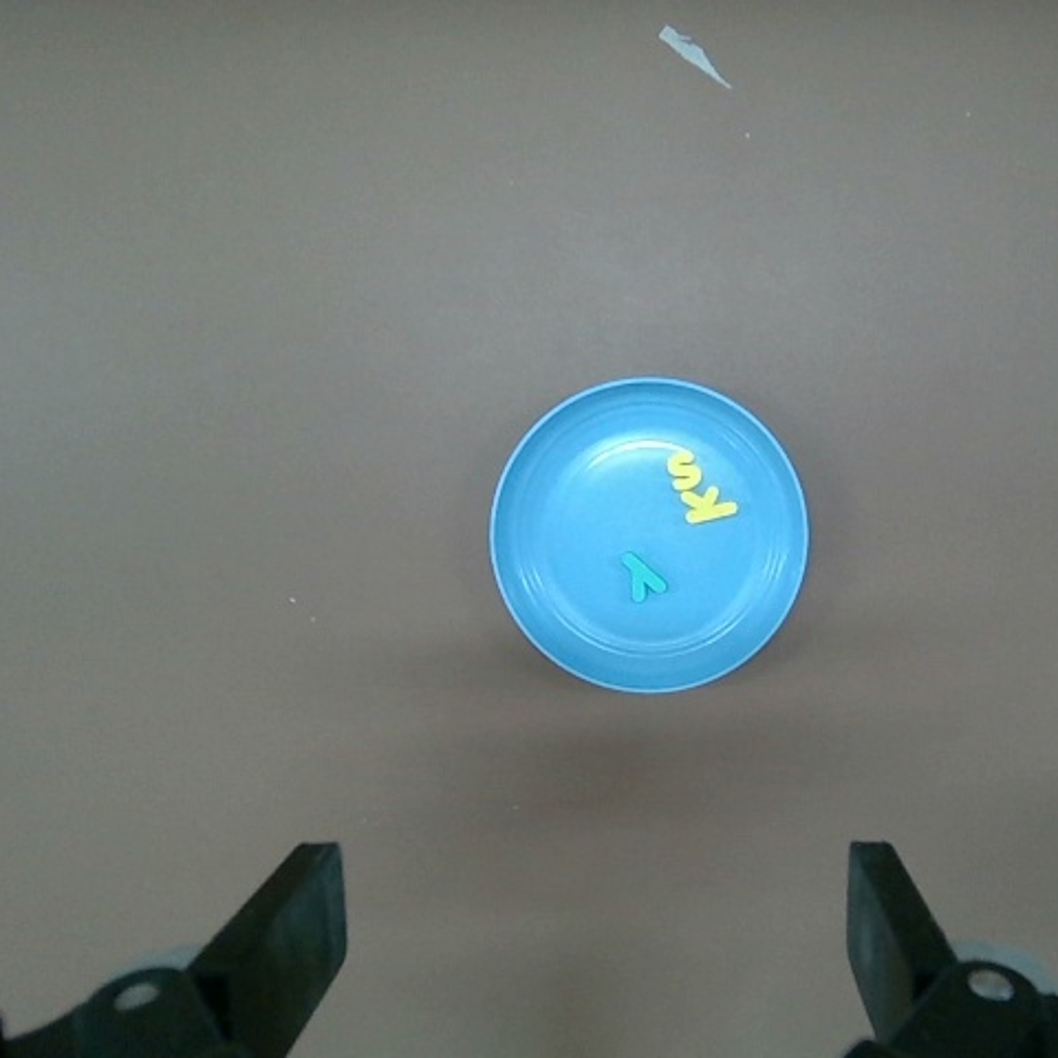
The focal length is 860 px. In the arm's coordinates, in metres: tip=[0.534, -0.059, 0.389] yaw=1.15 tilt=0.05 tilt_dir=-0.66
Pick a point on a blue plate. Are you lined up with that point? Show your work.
Blue plate: at (649, 523)
Where the gripper would land: (644, 553)
Error right in the picture ≈ 0.004 m
Error up in the picture ≈ 0.019 m
Picture right, in the arm's axes = (cos(yaw), sin(yaw)) = (cos(1.15), sin(1.15)) = (0.408, 0.913)
Picture up, in the arm's axes = (-sin(yaw), cos(yaw)) = (-0.913, 0.408)
Move = error right × picture right + error up × picture up = 0.004 × (0.408, 0.913) + 0.019 × (-0.913, 0.408) = (-0.016, 0.011) m
New position = tip + move = (0.534, -0.059) + (-0.016, 0.011) = (0.518, -0.048) m
Distance to move = √((-0.016)² + 0.011²) = 0.019 m
Lined up (within 0.02 m)? 0.019 < 0.02, so yes
